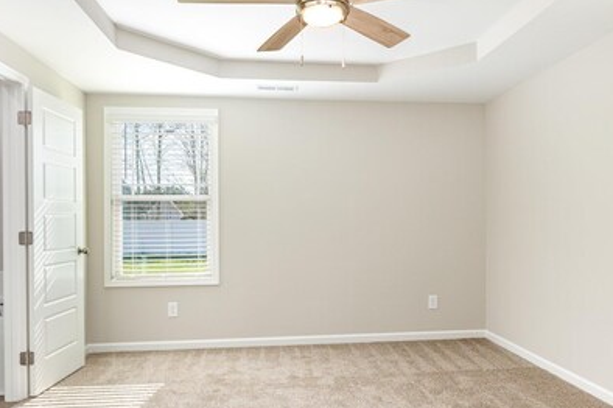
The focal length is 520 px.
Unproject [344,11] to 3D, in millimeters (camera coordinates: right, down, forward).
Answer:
(173, -851, 2360)

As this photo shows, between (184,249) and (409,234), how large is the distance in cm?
216

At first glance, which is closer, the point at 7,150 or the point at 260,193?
the point at 7,150

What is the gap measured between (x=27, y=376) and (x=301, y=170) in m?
2.75

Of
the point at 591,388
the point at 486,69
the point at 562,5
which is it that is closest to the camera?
the point at 562,5

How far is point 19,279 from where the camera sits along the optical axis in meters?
3.58

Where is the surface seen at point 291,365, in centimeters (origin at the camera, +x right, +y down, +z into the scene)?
(-12, 132, 423)

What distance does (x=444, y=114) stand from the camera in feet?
16.9

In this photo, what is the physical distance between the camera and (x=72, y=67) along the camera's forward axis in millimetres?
4053

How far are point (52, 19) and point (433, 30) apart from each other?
7.92ft

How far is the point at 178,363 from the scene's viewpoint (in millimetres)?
4345

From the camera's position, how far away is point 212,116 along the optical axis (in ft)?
16.2

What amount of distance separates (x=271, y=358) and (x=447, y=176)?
2.42 metres

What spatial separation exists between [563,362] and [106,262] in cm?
390

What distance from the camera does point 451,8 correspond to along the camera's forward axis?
331cm

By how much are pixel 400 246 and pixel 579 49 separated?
2.32 metres

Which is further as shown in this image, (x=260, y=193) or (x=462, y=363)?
(x=260, y=193)

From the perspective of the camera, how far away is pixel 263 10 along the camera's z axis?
133 inches

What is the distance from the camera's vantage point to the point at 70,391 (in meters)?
3.71

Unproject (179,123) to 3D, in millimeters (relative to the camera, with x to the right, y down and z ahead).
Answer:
(-1171, -738, 4957)

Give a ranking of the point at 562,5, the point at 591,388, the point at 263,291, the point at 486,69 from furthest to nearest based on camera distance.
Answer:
the point at 263,291 > the point at 486,69 > the point at 591,388 > the point at 562,5

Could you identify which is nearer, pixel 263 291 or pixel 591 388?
pixel 591 388

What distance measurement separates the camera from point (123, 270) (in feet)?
16.0
